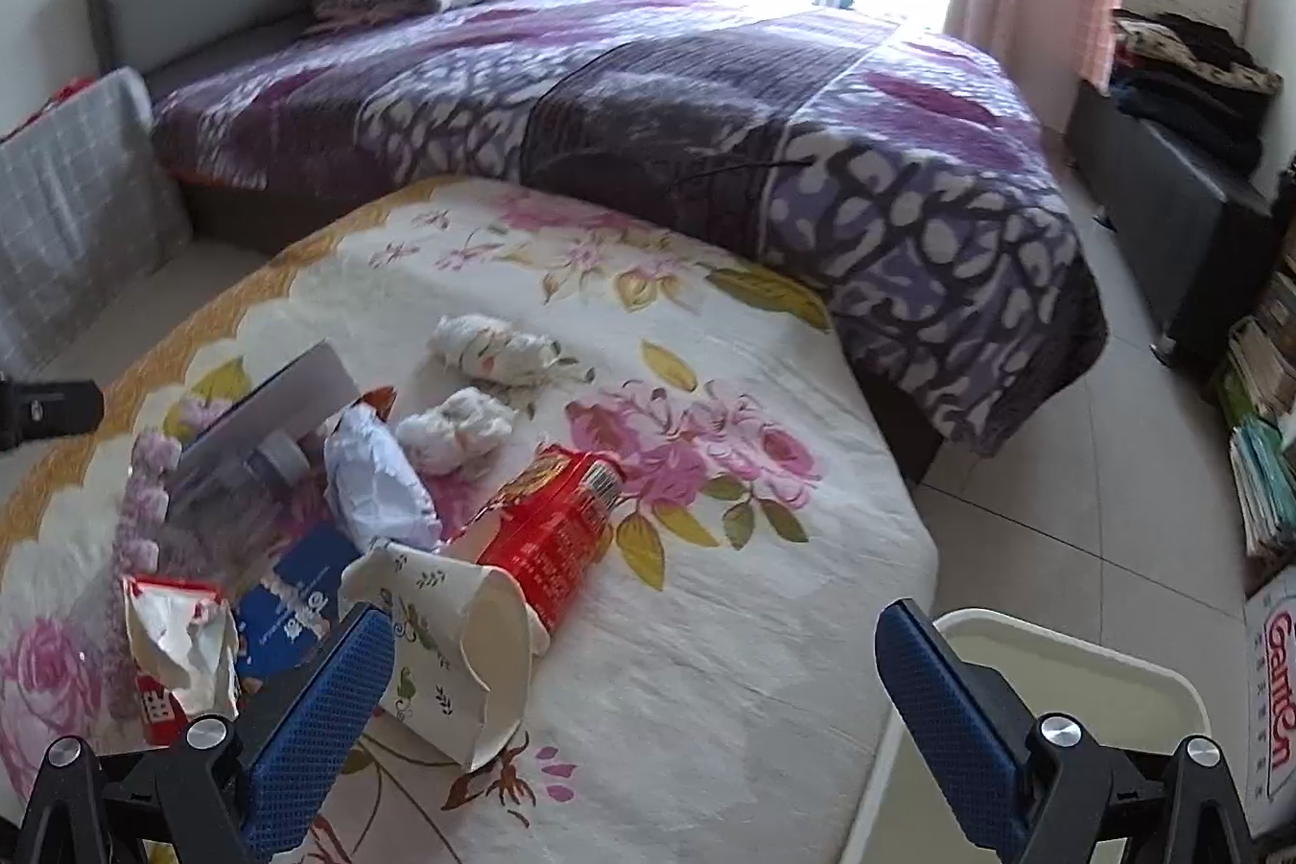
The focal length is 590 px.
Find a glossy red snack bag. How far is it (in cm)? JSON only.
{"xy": [557, 528], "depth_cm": 25.3}
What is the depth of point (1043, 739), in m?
0.06
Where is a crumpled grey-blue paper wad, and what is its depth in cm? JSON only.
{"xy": [375, 480], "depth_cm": 26.0}
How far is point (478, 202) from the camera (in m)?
0.54
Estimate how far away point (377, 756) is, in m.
0.22
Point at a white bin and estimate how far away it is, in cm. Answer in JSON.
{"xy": [1109, 682], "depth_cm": 23.5}
